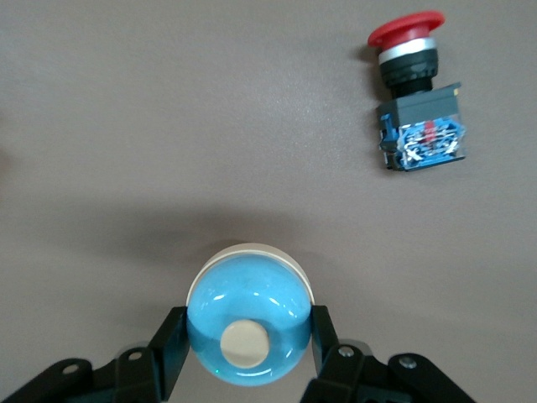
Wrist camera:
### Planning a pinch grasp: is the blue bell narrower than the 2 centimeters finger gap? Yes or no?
No.

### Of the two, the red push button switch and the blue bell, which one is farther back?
The red push button switch.

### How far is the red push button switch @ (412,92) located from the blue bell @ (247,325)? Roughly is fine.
14 centimeters.

